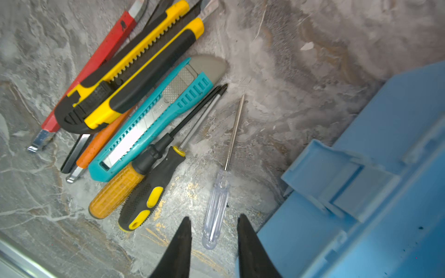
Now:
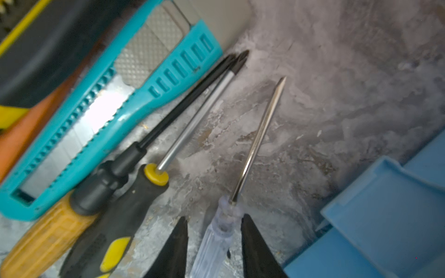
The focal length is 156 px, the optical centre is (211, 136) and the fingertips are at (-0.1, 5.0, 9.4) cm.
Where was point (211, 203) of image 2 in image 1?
[211, 174]
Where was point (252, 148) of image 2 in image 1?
[233, 136]
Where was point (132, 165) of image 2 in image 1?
[166, 145]
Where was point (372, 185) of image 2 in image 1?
[308, 156]
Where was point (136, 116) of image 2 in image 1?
[170, 118]
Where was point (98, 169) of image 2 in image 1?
[148, 147]
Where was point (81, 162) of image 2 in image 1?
[139, 144]
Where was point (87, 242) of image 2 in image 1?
[140, 188]
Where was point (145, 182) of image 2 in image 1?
[173, 152]
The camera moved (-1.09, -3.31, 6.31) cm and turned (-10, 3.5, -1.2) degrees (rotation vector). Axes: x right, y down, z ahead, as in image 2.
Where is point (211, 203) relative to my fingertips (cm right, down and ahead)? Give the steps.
Same point in image 1: (211, 174)
Lens distortion: small
With the camera's turn undone = (211, 174) rotated by (10, -3.5, 1.2) degrees = (201, 146)
Shift in y = 146 - 203 = -57 px
Pixels from centre = 146 - 136 = 10 px
Depth = (focal length × move down - pixels from centre × move ahead) / shift = (156 × (-3.31) - 10 × 6.31) / (-57) = (-516.36 - 63.1) / (-57) = -579.46 / (-57) = 10.2 cm
Right of the camera ≈ 0.0 cm
Down from the camera ≈ 4.1 cm
Offset = (right, down, depth) - fingertips = (0.0, 4.1, 10.2) - (-0.1, 5.0, 9.4) = (0.1, -0.9, 0.8) cm
If I closed now, would that point be between the fingertips? maybe
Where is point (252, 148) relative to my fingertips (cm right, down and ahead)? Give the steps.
Same point in image 1: (233, 136)
Lens distortion: small
With the camera's turn undone = (233, 136) rotated by (10, -3.5, 1.2) degrees = (224, 109)
Shift in y = 109 - 148 = -39 px
Pixels from centre = 109 - 136 = -27 px
Depth = (focal length × move down - pixels from centre × move ahead) / shift = (156 × (-3.31) - (-27) × 6.31) / (-39) = (-516.36 - (-170.37)) / (-39) = -345.99 / (-39) = 8.9 cm
Right of the camera = (x - centre x) × depth / focal length = (252 - 211) × 8.9 / 156 = 2.3 cm
Down from the camera = (y - centre y) × depth / focal length = (148 - 136) × 8.9 / 156 = 0.7 cm
Offset = (right, down, depth) - fingertips = (2.3, 0.7, 8.9) - (-0.1, 5.0, 9.4) = (2.4, -4.3, -0.5) cm
If I closed now, would that point be between the fingertips? no
